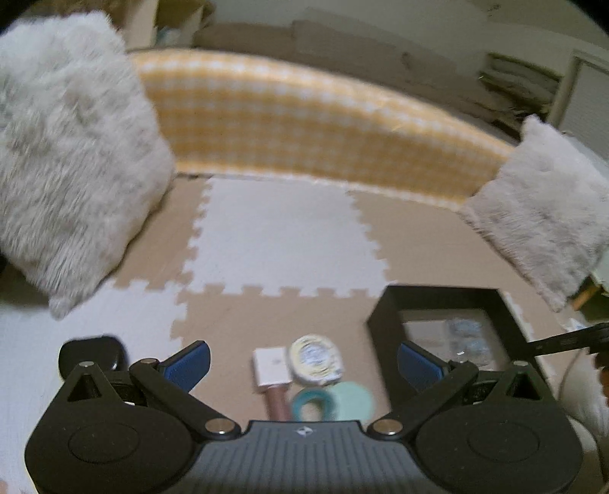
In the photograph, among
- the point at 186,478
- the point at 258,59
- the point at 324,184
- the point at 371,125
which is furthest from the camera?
the point at 324,184

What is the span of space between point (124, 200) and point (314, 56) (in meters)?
1.37

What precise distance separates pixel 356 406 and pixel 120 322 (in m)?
0.26

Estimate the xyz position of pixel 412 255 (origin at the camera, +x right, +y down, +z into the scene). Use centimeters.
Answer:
(18.7, -3.6, 46.2)

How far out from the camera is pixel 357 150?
1.657 feet

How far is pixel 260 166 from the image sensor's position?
532 mm

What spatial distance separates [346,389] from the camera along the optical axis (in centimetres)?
25.7

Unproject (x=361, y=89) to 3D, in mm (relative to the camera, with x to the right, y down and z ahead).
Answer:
(105, -340, 427)

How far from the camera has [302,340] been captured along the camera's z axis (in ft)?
0.93

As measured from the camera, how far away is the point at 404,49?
4.554ft

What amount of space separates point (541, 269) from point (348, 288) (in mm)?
478

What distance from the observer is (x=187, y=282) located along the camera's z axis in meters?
0.33

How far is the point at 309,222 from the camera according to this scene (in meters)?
0.47

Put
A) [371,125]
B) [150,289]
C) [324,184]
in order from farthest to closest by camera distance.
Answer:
1. [324,184]
2. [371,125]
3. [150,289]

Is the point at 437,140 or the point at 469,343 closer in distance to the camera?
the point at 469,343

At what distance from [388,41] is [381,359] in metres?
2.02

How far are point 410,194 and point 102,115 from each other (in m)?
0.62

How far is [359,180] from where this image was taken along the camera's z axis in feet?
1.90

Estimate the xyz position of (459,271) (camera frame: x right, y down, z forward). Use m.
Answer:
(0.287, -0.011, 0.465)

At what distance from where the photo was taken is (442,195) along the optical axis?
2.040 ft

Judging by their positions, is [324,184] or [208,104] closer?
[208,104]

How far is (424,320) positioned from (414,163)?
35.9cm
